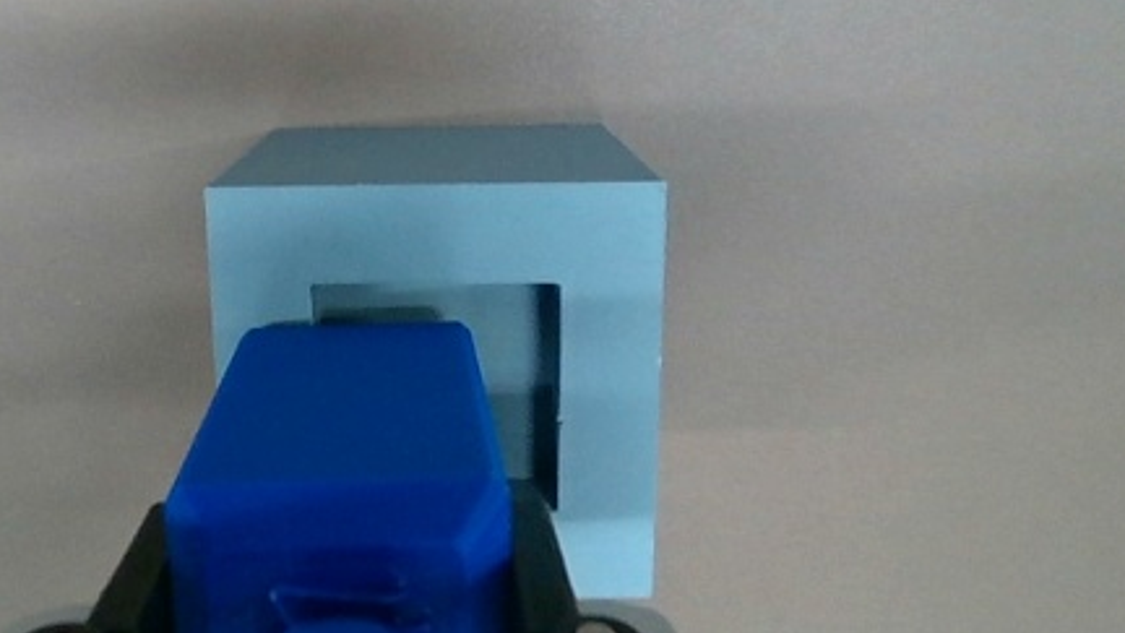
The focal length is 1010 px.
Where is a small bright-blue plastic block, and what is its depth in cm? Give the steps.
Location: (337, 506)
Edges: (173, 566), (509, 562)
Apparent size = sqrt((509 - 173)^2 + (566 - 562)^2) = 336 px
Actual size: about 4.4 cm
Distance from the camera = focal length * actual size / apparent size = 1010 * 4.4 / 336 = 13.2 cm
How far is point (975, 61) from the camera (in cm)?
26.9
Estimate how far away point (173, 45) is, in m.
0.273
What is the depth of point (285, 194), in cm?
20.2
